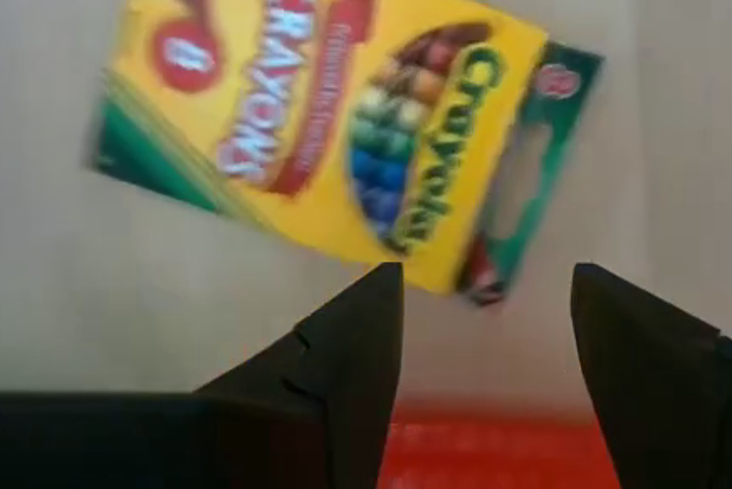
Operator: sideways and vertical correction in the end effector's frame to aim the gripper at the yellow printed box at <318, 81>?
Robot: The gripper should go 3.9 cm to the left and 3.6 cm up.
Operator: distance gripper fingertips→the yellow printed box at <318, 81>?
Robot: I estimate 6.4 cm.
